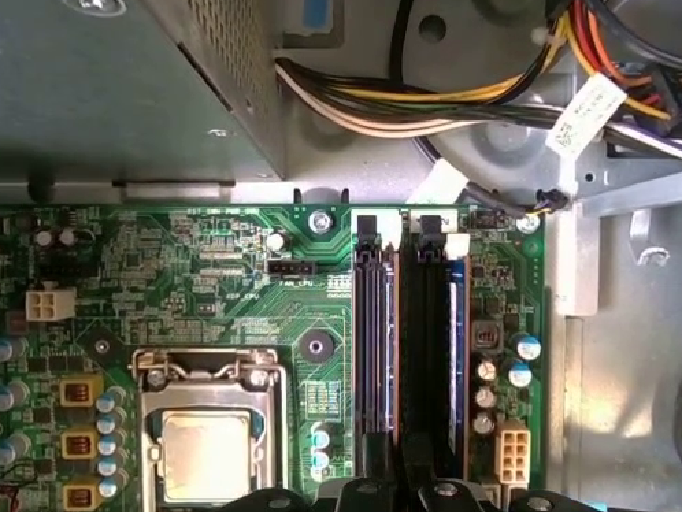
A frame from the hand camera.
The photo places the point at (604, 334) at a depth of 20.5 cm.
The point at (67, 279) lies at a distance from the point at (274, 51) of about 10.5 cm.
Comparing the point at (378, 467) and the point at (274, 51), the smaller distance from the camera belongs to the point at (378, 467).
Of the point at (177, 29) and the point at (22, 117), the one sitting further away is the point at (22, 117).
